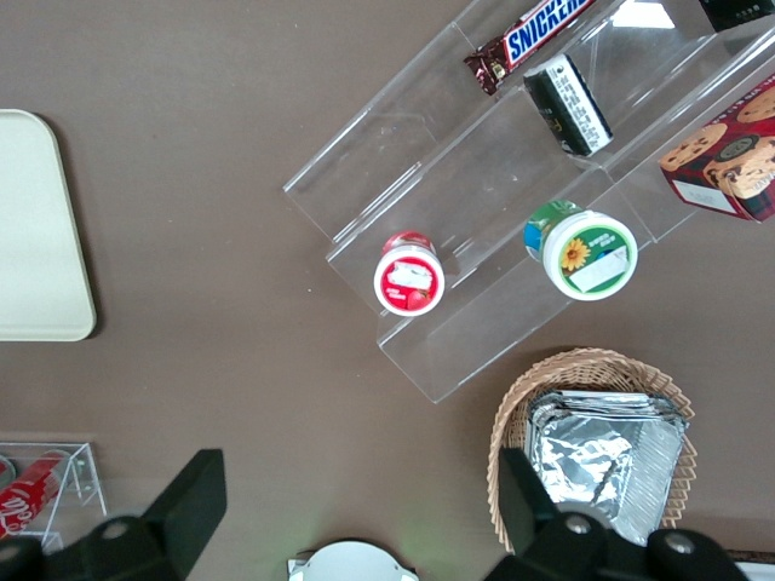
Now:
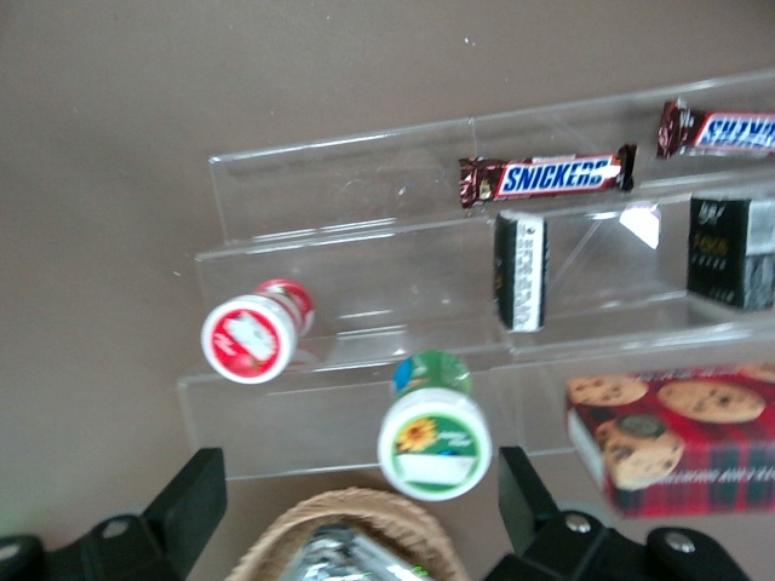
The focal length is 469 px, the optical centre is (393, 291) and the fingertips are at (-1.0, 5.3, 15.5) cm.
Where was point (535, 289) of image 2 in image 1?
[590, 111]
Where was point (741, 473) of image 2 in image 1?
out of view
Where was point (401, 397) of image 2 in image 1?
[544, 243]
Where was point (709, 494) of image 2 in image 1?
out of view
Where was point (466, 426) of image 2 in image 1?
[605, 227]
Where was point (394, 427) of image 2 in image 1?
[555, 261]
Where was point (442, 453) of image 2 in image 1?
[599, 256]
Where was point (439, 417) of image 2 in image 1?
[581, 233]
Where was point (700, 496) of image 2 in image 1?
out of view
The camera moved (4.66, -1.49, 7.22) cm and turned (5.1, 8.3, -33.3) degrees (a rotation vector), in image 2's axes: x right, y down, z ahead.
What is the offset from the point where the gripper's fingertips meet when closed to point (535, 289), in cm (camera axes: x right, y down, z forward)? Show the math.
Same point in image 1: (590, 111)
Lens distortion: small, but the point shifts too little to triangulate reliably
Estimated depth ≈ 30.2 cm
Right of the camera = (x - centre x) × depth / focal length = (535 - 393) × 30.2 / 469 = 9.1 cm
Down from the camera = (y - centre y) × depth / focal length = (289 - 291) × 30.2 / 469 = -0.1 cm
From the fingertips = (right, down, depth) - fingertips = (9.1, -0.1, 30.2) - (-1.0, 5.3, 15.5) = (10.1, -5.4, 14.7) cm
Between the fingers? no
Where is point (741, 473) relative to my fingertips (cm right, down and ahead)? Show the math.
Same point in image 1: out of view, so can't triangulate
Estimated depth ≈ 21.9 cm
Right of the camera ≈ 16.5 cm
Down from the camera ≈ 8.7 cm
From the fingertips = (right, down, depth) - fingertips = (16.5, 8.7, 21.9) - (-1.0, 5.3, 15.5) = (17.5, 3.4, 6.4) cm
Between the fingers? no
